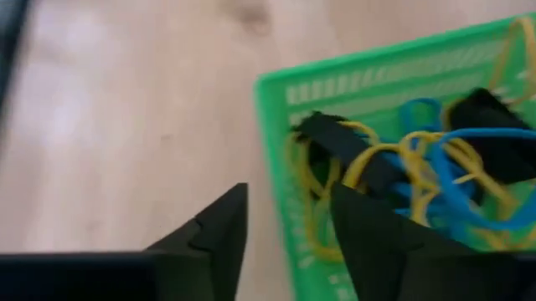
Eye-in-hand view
### Determine whether the green basket at (354, 86) is positioned to the right of the gripper in the frame.
yep

### How far to go forward till I'm level with the green basket at (354, 86)? Answer in inches.
2.4

